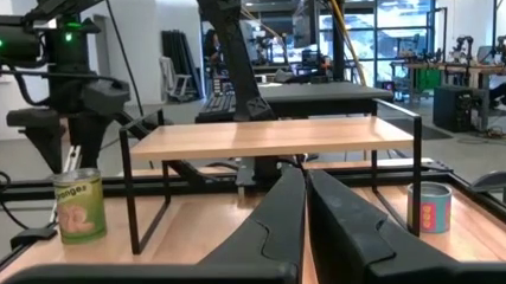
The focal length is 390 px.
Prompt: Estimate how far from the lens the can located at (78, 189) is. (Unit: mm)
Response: 569 millimetres

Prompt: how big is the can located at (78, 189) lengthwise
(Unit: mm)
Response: 112 millimetres

